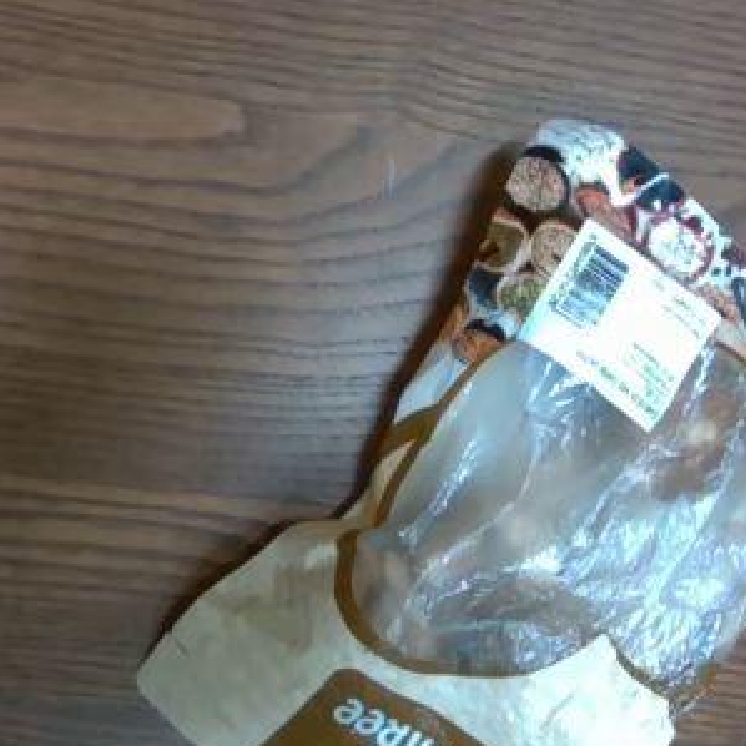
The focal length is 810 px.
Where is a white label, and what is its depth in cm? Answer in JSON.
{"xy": [620, 323], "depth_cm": 21.6}
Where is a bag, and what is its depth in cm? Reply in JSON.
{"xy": [437, 669], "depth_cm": 22.1}
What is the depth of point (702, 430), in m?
0.224
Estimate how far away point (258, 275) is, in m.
0.256
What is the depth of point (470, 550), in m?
0.217
